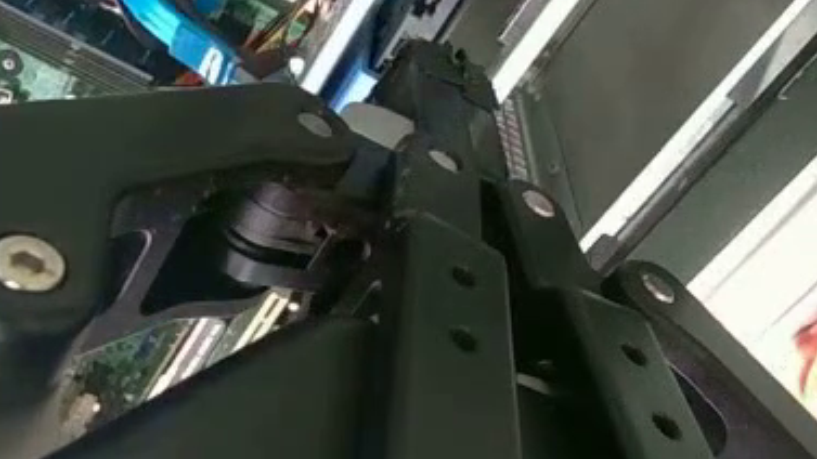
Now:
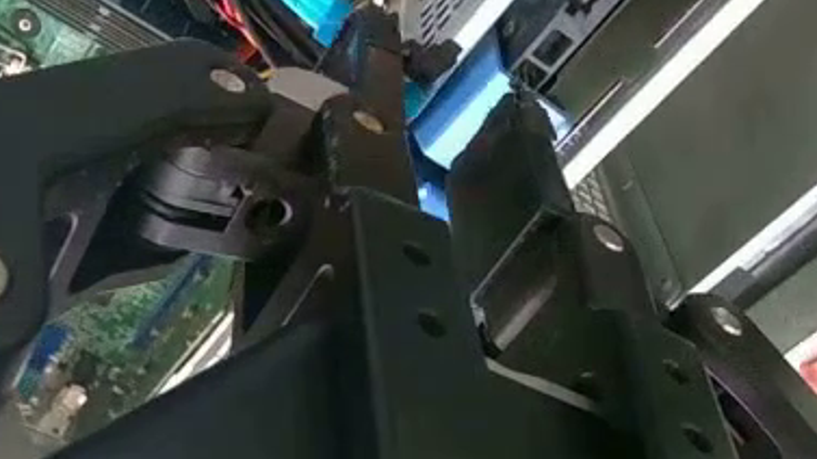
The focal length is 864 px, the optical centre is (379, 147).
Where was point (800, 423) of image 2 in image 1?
on the gripper
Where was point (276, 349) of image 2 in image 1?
on the gripper
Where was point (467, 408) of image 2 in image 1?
on the gripper
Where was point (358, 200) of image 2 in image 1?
on the gripper
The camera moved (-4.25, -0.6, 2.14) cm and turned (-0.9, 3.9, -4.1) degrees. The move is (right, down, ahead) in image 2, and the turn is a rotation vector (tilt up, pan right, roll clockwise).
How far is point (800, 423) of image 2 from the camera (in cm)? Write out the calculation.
Match in image 1: it moves with the camera, so can't triangulate
Depth: about 10.1 cm
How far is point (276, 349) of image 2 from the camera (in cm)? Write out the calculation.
Match in image 1: it moves with the camera, so can't triangulate
Depth: about 7.9 cm
